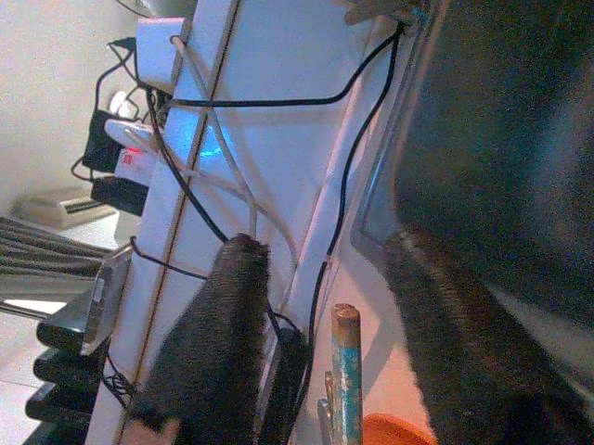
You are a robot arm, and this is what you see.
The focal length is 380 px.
How far into the scene is point (303,14), counting from the camera (meters)? Reply in plain English.
=> Its depth is about 0.420 m.
How far away from the viewer does point (117,345) sit (meters)? Reply in plain English.
=> 0.472 m, roughly.
What's the depth of point (208,93) in this frame (meters)? Reply in plain English.
=> 0.425 m, roughly.
Can you measure point (248,383) to point (208,93) (meters)? Reply in plain English.
=> Estimated: 0.410 m.
Point (290,92) is how far from the camera (meters)? Reply in plain English.
=> That's 0.437 m.
Does the gap between the lens and point (248,383) exceed 0.1 m? Return a boolean.
=> False
Which one's further back, point (213,73) or point (407,208)? Reply in plain English.
=> Point (213,73) is further away.
